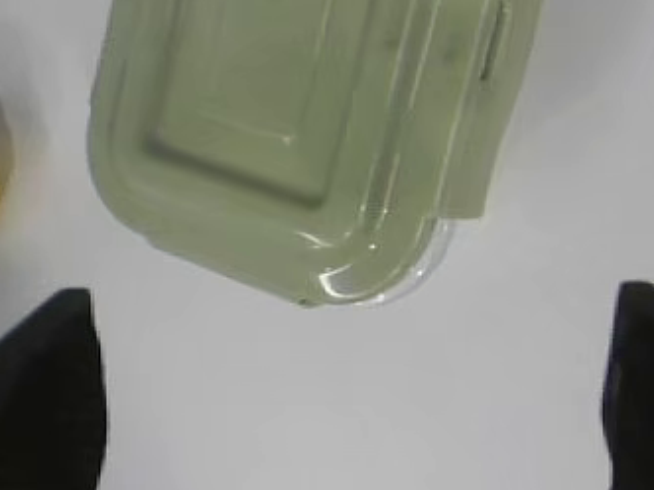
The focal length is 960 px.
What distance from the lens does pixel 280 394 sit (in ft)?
0.995

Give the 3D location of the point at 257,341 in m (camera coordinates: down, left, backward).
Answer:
(0.030, 0.022, -0.305)

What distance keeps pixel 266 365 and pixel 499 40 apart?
0.138 meters

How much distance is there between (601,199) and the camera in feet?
0.823

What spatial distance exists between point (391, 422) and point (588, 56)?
119 mm

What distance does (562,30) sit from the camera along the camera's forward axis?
250 mm

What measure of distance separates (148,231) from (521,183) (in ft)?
0.326

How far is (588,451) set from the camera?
0.261 meters

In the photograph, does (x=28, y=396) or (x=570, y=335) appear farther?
(x=570, y=335)

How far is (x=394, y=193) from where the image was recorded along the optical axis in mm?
215

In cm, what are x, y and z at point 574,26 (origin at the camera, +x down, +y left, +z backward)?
(-5.7, -6.5, -24.9)

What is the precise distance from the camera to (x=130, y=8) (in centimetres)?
24.2

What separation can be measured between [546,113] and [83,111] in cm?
15.8

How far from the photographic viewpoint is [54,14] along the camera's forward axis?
1.076 feet

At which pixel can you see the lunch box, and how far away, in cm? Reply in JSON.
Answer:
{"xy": [324, 8], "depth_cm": 21.6}

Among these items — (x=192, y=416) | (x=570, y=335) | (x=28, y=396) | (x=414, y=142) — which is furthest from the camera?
(x=192, y=416)

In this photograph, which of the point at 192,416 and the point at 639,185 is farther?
the point at 192,416

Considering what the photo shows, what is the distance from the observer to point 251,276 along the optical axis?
23.8 centimetres
